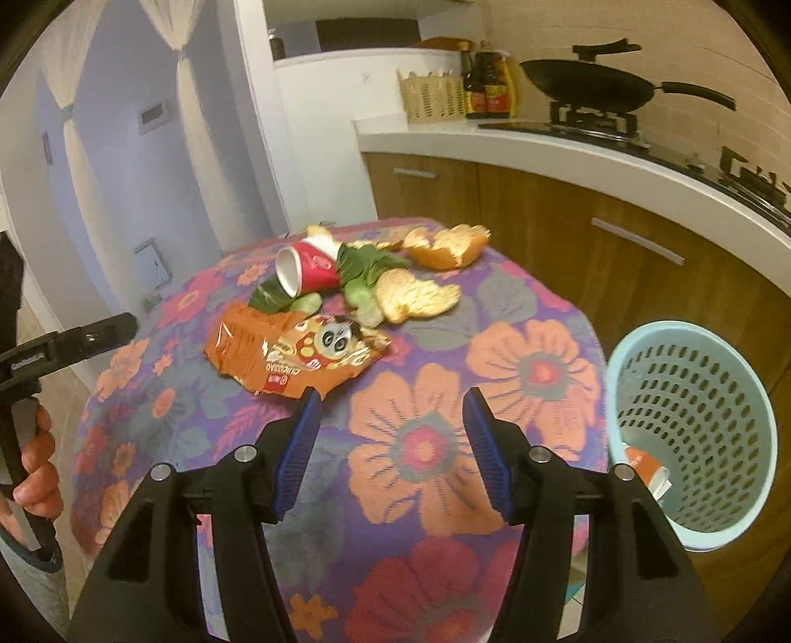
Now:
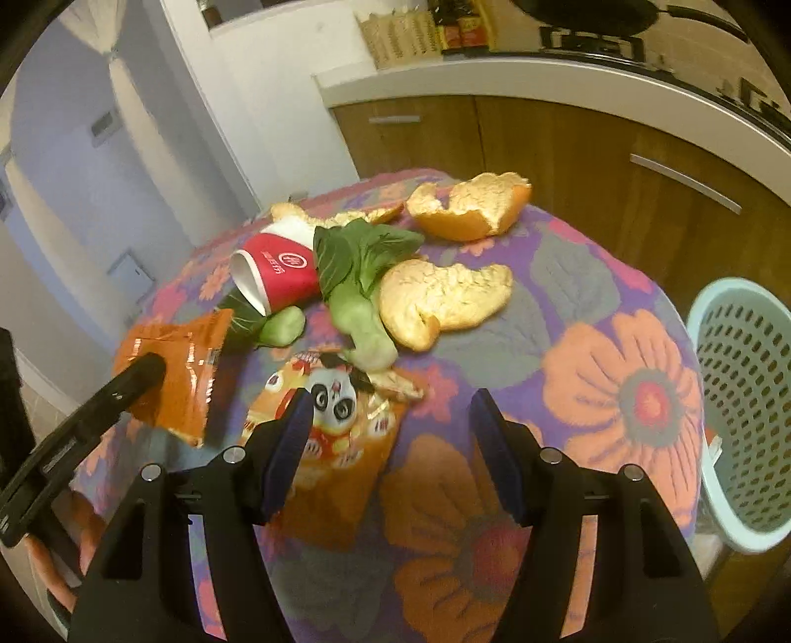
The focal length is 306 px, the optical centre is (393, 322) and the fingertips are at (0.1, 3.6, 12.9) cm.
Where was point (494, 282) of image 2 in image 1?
[450, 294]
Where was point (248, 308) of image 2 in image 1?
[281, 291]
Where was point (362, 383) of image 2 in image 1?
[356, 331]
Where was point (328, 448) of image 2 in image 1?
[324, 366]
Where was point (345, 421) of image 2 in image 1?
[340, 352]
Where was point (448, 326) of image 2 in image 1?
[414, 314]
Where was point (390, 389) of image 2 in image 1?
[371, 336]
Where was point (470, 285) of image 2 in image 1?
[435, 294]
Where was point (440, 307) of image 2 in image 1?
[412, 304]
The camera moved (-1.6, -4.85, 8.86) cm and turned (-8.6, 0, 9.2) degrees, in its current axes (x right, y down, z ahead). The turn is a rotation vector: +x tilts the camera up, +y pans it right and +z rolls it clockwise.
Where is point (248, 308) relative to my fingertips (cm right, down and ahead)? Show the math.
Match in image 1: (281, 291)
Lens distortion: small
Corrected for the turn = (281, 291) rotated by (8.6, 0, -9.2) degrees = (271, 263)
Parallax in y = 263 - 308 = -45 px
Pixels from centre = 263 - 322 = -59 px
Depth = (focal length × move down - pixels from centre × move ahead) / parallax = (306 × (-4.85) - (-59) × 8.86) / (-45) = (-1484.1 - (-522.74)) / (-45) = -961.36 / (-45) = 21.4 cm
Right of the camera ≈ -11.1 cm
Down from the camera ≈ -1.0 cm
Offset = (right, down, depth) - fingertips = (-11.1, -1.0, 21.4) - (0.1, 3.6, 12.9) = (-11.2, -4.6, 8.5) cm
If I closed now, would that point be between the fingertips? no
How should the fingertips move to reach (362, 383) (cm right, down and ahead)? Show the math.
Match in image 1: (356, 331)
Lens distortion: small
Corrected for the turn = (356, 331) rotated by (8.6, 0, -9.2) degrees = (354, 291)
Parallax in y = 291 - 383 = -92 px
Pixels from centre = 291 - 322 = -31 px
Depth = (focal length × move down - pixels from centre × move ahead) / parallax = (306 × (-4.85) - (-31) × 8.86) / (-92) = (-1484.1 - (-274.66)) / (-92) = -1209.44 / (-92) = 13.1 cm
Right of the camera = (x - centre x) × depth / focal length = (362 - 393) × 13.1 / 306 = -1.3 cm
Down from the camera = (y - centre y) × depth / focal length = (383 - 322) × 13.1 / 306 = 2.6 cm
Offset = (right, down, depth) - fingertips = (-1.3, 2.6, 13.1) - (0.1, 3.6, 12.9) = (-1.4, -1.0, 0.2) cm
If I closed now, would that point be between the fingertips? yes
